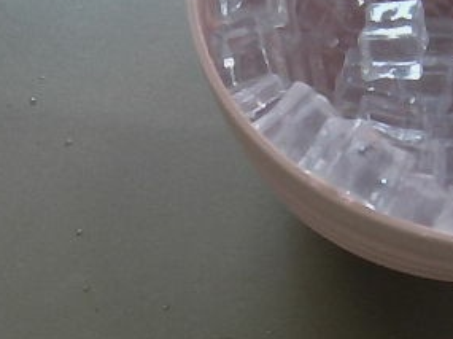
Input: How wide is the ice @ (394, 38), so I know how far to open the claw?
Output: 1.0 in
